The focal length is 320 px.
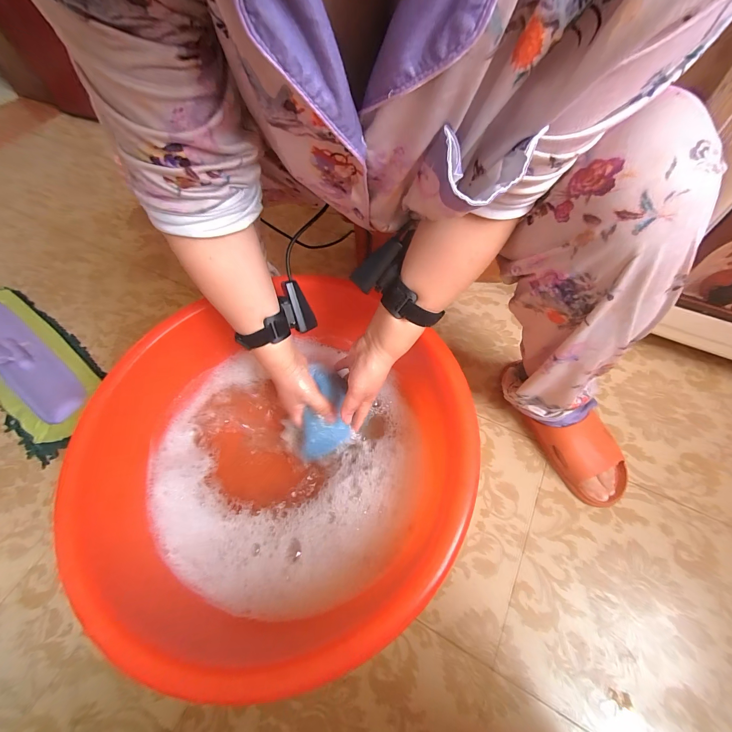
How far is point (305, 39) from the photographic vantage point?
0.16 m

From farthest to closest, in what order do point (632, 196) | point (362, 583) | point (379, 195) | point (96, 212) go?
point (96, 212), point (362, 583), point (379, 195), point (632, 196)

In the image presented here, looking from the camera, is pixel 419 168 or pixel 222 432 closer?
pixel 419 168

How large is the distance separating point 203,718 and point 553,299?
619 mm

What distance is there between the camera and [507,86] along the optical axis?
0.17 m

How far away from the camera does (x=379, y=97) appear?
0.18m

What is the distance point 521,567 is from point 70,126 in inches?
71.29

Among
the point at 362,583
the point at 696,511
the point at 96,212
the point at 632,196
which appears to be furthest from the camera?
the point at 96,212

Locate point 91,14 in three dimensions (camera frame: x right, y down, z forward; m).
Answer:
(-0.143, -0.183, 0.169)

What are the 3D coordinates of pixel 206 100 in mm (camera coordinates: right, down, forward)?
(-111, -185, 225)

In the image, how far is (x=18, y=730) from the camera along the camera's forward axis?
38.4 centimetres

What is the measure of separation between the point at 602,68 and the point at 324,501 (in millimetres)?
460

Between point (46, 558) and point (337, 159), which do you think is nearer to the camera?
point (337, 159)

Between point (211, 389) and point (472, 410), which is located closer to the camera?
point (472, 410)

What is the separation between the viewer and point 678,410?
54.4 centimetres

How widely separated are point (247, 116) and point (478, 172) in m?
0.20

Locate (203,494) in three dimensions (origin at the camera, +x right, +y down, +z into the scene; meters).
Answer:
(-0.229, 0.181, 0.456)

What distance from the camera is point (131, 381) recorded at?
446mm

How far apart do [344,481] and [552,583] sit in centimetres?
30.5

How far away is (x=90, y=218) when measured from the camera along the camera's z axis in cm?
88.1

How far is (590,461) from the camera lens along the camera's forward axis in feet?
1.54

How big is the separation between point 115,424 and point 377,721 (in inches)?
18.95

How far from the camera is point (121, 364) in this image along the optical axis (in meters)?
0.44
